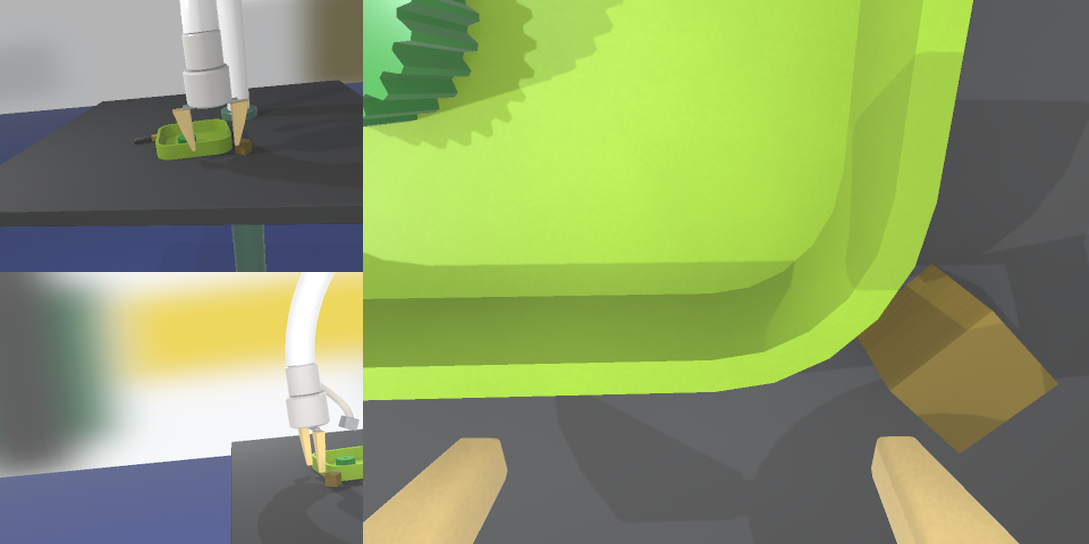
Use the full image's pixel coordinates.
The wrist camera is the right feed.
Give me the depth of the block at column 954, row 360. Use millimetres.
81
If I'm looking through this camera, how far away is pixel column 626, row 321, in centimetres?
8.4
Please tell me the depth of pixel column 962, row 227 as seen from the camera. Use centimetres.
9.5
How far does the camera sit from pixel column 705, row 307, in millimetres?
89
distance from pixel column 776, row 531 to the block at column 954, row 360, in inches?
3.1
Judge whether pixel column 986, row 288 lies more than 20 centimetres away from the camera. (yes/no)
No
